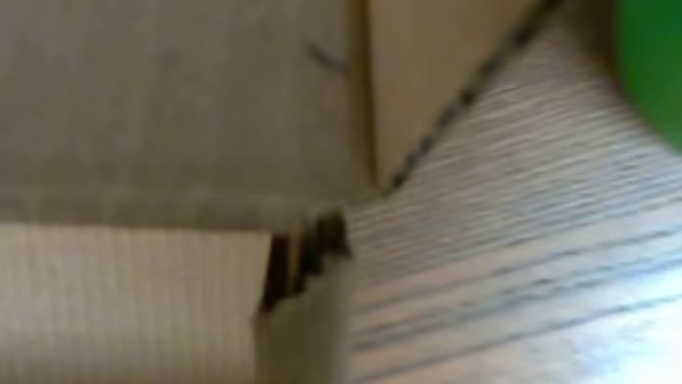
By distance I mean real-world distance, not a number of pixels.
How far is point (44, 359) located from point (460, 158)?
13.0 centimetres

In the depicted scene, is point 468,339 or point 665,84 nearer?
point 665,84

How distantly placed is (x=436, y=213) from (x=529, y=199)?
0.03m

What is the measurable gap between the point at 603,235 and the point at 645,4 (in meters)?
0.06

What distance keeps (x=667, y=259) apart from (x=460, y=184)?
2.54 inches

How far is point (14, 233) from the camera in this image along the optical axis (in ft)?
0.57

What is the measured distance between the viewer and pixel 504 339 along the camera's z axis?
0.615 ft

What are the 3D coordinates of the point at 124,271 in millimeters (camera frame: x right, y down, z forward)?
(-60, 22, 177)

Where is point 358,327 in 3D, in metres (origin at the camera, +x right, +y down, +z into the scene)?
(0.005, 0.038, 0.184)

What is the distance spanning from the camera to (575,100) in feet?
0.59

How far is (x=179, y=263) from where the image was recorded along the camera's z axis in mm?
178

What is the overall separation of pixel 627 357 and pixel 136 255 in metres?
0.14

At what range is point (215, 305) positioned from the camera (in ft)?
0.59

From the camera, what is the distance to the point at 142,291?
0.586ft

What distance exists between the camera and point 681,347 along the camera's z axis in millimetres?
191

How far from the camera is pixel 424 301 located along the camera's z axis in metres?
0.18

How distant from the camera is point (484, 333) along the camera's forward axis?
0.612ft

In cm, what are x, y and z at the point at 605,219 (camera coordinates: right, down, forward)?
(7.4, 0.8, 18.5)

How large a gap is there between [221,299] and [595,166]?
0.11 metres
